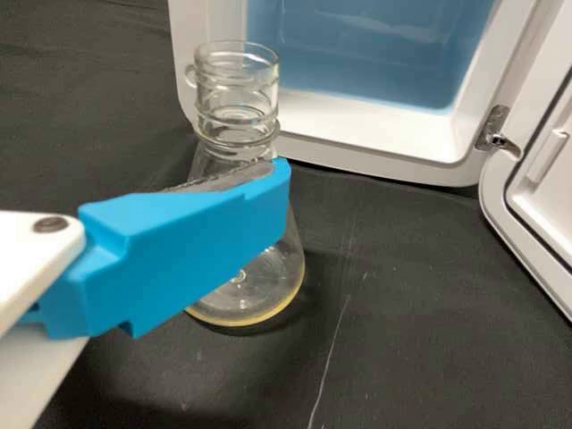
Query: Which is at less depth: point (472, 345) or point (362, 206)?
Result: Point (472, 345).
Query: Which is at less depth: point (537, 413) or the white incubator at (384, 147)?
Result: Point (537, 413).
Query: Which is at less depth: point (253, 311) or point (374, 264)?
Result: Point (253, 311).
